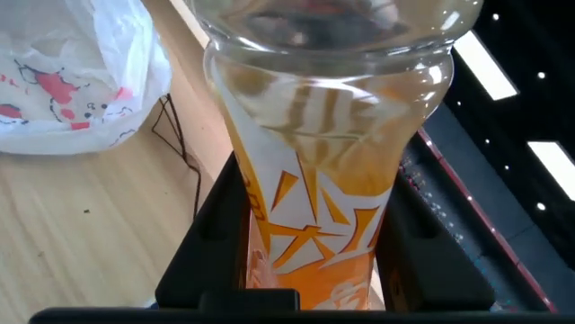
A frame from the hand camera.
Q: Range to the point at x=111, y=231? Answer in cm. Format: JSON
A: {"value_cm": 31.1}
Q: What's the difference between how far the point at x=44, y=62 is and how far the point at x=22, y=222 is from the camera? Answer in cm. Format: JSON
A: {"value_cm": 12.9}
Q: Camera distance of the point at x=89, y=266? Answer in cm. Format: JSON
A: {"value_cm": 26.6}
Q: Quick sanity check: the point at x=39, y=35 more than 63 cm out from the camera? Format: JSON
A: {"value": false}
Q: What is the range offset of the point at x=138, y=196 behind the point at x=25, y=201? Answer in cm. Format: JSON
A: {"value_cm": 12.7}
